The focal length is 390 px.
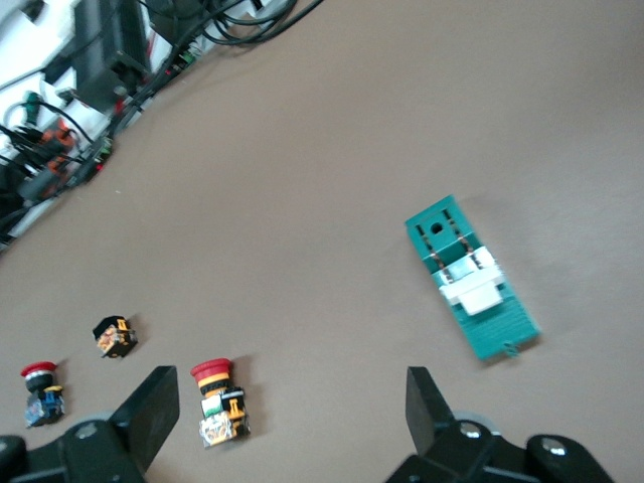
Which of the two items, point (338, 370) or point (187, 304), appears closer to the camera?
point (338, 370)

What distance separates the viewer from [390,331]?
325 millimetres

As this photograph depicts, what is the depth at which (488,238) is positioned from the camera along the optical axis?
304mm

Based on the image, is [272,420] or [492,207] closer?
[492,207]

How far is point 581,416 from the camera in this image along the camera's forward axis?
0.249m

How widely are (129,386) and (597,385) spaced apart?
46.9cm

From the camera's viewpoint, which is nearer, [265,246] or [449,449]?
[449,449]

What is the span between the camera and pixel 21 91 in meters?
0.865

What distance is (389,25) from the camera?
40.7cm

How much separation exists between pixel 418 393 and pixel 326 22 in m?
0.449

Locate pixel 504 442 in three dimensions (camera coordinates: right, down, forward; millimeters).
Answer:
(51, 55, 109)

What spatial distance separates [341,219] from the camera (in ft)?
1.233

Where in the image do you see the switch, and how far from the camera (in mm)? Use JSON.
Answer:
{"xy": [471, 278], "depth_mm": 267}

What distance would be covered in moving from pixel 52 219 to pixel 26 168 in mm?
133

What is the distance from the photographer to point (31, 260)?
0.662 metres

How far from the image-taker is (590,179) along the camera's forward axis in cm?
28.0

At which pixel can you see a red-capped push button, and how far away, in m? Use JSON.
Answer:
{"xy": [216, 398], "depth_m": 0.360}

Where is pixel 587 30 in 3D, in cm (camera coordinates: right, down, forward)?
(20.8, -17.1, 30.8)

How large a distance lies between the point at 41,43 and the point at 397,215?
983 mm
